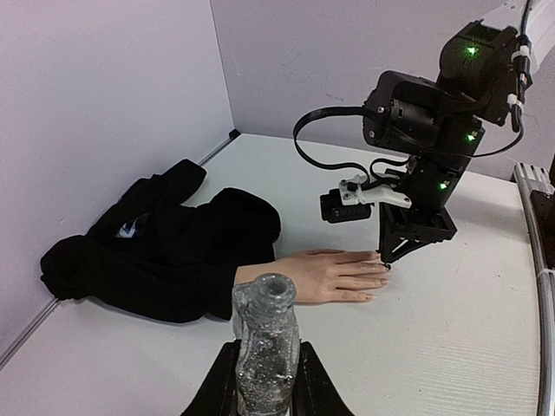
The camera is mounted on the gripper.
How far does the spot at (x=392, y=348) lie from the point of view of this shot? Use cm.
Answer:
around 29.8 cm
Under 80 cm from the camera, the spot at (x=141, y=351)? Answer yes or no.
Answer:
yes
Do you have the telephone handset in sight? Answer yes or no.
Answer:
no
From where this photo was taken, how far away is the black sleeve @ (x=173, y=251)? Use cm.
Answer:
around 40.1 cm
